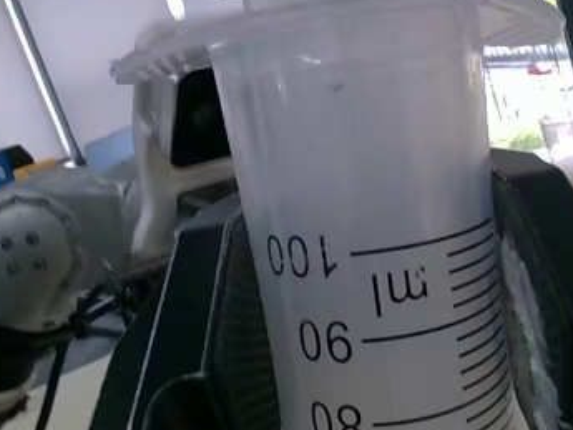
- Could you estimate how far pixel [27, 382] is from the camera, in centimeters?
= 33.4
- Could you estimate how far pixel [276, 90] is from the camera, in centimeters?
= 7.5
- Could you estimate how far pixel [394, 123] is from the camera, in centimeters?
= 7.2
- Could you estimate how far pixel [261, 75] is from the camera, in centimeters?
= 7.5
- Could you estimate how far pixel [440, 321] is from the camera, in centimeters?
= 7.8
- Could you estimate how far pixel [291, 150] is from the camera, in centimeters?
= 7.5
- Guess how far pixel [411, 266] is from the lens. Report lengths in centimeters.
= 7.5
